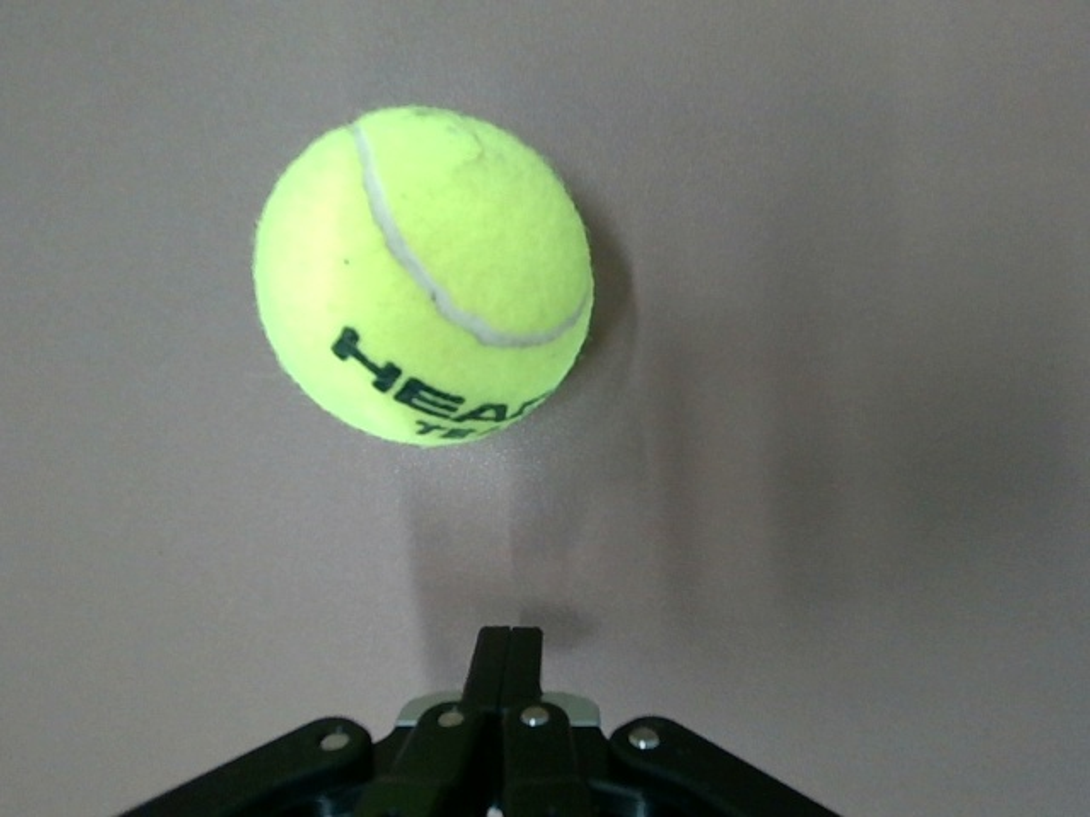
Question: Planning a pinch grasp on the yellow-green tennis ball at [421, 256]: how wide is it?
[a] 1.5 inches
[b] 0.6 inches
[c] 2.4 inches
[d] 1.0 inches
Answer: [c] 2.4 inches

